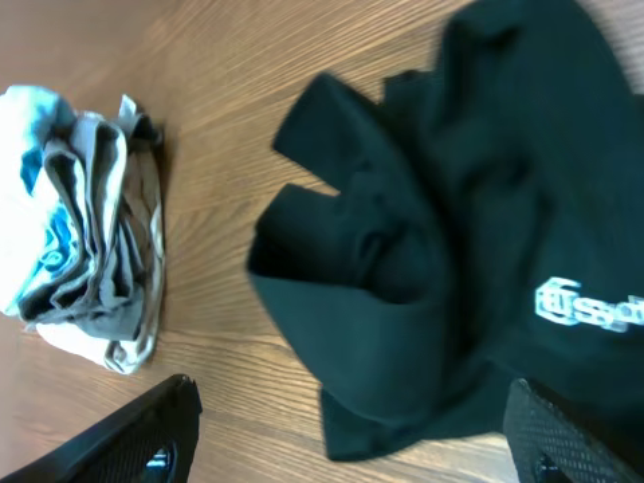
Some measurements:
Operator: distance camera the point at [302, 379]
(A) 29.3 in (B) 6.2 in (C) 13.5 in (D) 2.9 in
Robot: C
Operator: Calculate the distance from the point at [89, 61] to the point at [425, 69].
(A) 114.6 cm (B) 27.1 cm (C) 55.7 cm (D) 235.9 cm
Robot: C
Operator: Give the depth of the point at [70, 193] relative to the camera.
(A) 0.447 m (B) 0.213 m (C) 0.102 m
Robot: A
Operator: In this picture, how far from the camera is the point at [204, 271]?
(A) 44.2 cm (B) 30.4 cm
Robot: A
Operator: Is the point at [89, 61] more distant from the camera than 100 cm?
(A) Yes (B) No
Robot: B
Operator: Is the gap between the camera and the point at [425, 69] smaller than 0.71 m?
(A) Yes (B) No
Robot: A
